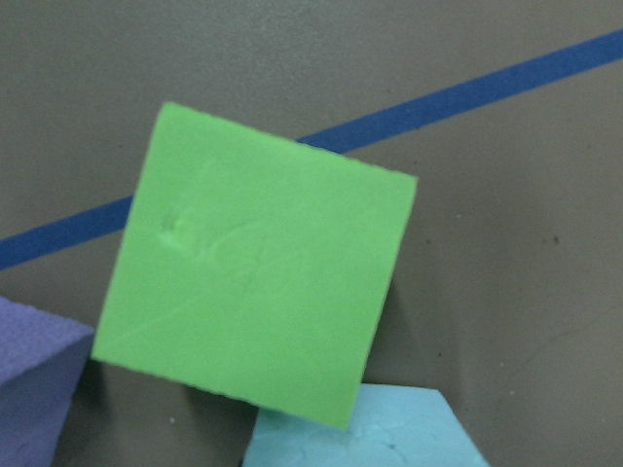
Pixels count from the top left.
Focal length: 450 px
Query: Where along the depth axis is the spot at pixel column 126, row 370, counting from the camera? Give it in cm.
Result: 15.9 centimeters from the camera.
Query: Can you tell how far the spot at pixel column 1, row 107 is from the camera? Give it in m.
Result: 0.155 meters or so.
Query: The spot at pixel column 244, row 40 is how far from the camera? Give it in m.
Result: 0.156 meters from the camera.
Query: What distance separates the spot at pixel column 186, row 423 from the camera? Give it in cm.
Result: Depth: 16.1 centimeters.
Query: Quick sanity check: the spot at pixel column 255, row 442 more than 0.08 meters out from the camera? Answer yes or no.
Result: yes
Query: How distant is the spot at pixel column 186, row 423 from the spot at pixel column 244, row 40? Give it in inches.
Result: Approximately 5.4 inches.
